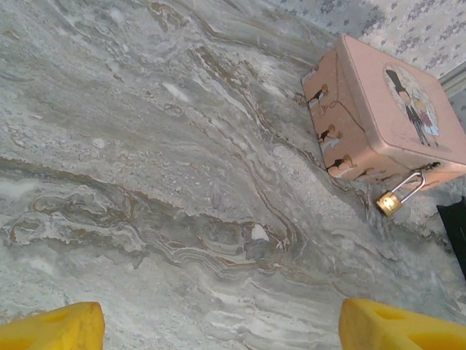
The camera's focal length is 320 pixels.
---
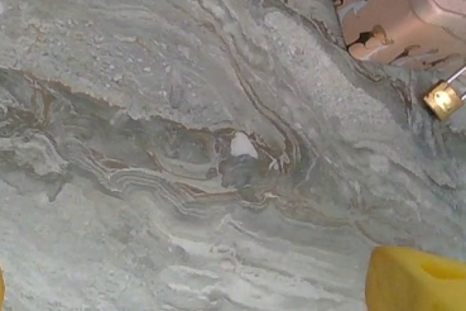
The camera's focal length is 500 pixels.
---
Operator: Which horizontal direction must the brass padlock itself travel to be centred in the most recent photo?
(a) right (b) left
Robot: (b) left
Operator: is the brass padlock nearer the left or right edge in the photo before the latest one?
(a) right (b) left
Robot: (a) right
